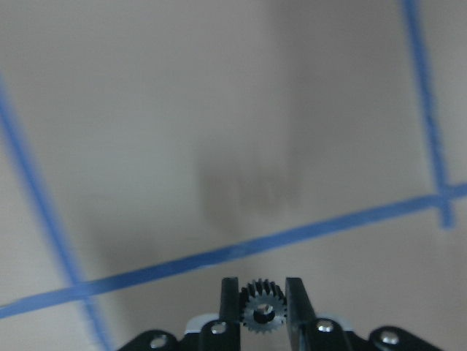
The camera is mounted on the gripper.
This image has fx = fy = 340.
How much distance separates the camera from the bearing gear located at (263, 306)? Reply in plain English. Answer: The distance between the lens and the bearing gear located at (263, 306) is 13.9 cm.
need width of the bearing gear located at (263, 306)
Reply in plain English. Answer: For the bearing gear located at (263, 306), the width is 1.8 cm.
